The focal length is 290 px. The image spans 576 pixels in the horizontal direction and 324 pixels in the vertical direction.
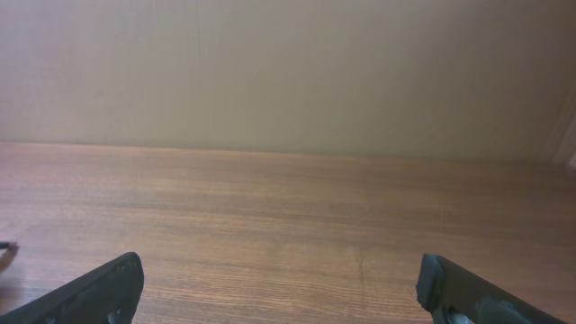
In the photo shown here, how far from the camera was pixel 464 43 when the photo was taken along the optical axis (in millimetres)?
525

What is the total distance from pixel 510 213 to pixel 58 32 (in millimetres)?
867

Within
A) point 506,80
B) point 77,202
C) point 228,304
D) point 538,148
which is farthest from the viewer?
point 538,148

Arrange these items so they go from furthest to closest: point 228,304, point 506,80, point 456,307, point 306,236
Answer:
1. point 506,80
2. point 306,236
3. point 228,304
4. point 456,307

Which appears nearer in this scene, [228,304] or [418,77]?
[228,304]

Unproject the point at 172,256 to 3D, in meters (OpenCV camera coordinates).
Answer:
(-0.137, 0.115, 0.352)

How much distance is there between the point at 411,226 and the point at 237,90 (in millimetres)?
408

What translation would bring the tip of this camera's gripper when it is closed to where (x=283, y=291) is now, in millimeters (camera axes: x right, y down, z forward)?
(-1, 103, 214)

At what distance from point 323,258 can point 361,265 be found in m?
0.045

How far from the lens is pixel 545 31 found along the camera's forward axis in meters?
0.507

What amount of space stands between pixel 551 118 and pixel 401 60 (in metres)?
0.324

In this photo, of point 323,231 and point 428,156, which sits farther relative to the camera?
point 428,156

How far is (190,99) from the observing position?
61.1 cm

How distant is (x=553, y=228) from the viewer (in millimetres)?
408

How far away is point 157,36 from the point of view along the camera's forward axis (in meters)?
0.560

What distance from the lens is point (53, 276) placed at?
0.322 m

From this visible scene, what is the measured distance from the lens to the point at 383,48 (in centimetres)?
54.0

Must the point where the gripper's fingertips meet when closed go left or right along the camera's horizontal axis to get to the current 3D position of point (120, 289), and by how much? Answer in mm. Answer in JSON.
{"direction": "left", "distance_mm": 46}

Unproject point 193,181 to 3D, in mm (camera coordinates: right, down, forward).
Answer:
(-163, 36, 518)

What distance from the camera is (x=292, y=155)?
623 millimetres

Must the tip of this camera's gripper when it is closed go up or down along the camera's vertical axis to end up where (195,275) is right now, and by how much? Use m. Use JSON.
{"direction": "down", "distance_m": 0.093}

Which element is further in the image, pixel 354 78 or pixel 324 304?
pixel 354 78

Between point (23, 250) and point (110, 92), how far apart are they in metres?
0.370

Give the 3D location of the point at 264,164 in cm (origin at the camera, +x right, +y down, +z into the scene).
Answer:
(-4.2, 0.6, 58.5)

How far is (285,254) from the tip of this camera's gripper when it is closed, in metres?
0.274

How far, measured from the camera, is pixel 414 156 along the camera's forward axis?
62.6 centimetres

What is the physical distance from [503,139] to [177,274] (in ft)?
2.150
